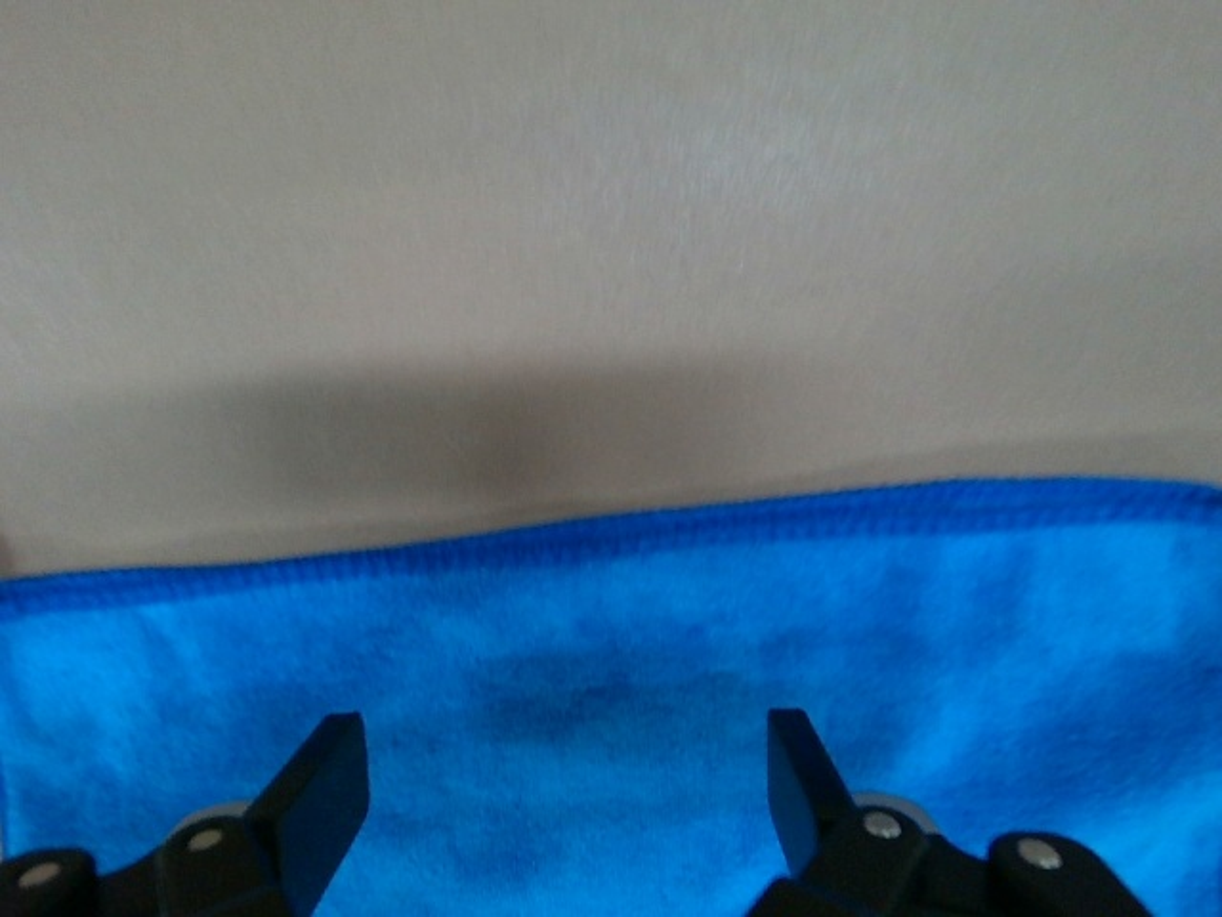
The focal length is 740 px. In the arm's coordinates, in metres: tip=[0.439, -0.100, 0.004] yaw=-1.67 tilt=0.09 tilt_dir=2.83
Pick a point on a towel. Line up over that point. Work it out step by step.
Towel: at (631, 631)
Going straight down, the gripper lands at: (570, 707)
Offset right in the image ≈ 0.014 m
Offset up in the image ≈ 0.019 m
Image right, in the arm's axes = (cos(yaw), sin(yaw)) = (cos(-1.67), sin(-1.67)) = (-0.099, -0.995)
Image up, in the arm's axes = (-sin(yaw), cos(yaw)) = (0.995, -0.099)
Move = offset right × image right + offset up × image up = 0.014 × (-0.099, -0.995) + 0.019 × (0.995, -0.099) = (0.018, -0.016) m
Target = tip + move = (0.439, -0.100) + (0.018, -0.016) = (0.457, -0.116) m
Length of the move = √(0.018² + (-0.016)²) = 0.024 m
Lined up before moving (within 0.02 m)? 0.024 ≥ 0.02, so no
